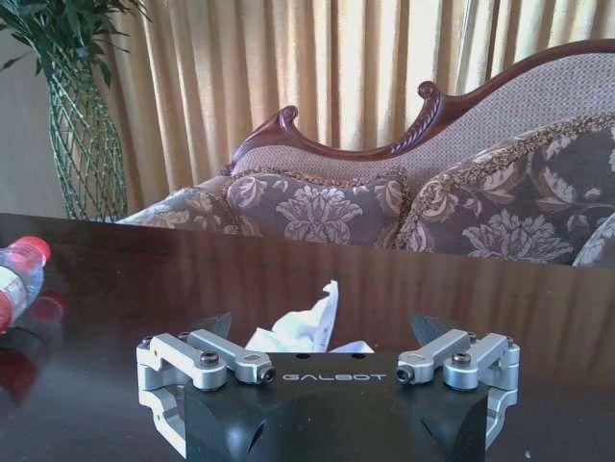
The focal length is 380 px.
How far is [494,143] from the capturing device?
4.318 ft

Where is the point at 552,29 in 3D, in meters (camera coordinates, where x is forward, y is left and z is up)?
(1.692, -1.128, 0.926)

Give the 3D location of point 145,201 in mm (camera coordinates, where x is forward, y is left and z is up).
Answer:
(2647, 1114, 225)

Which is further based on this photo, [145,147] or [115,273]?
[145,147]

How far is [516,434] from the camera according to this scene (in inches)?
7.93

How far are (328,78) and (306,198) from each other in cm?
92.5

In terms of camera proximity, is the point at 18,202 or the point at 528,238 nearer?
the point at 528,238

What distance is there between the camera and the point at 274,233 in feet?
4.661

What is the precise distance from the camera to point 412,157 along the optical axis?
4.855ft

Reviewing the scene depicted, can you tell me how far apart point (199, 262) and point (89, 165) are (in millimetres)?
1756

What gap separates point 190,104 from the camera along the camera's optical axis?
2288 millimetres

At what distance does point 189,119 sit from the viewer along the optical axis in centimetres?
231.6

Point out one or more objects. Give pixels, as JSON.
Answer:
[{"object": "crumpled white paper", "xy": [306, 328]}]

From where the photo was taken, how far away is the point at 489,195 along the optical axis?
1.190m

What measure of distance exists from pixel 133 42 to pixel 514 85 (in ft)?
6.881

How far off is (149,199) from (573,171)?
2.425 meters

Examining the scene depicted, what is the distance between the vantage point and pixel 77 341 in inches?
11.40

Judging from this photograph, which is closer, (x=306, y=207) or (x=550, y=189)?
(x=550, y=189)
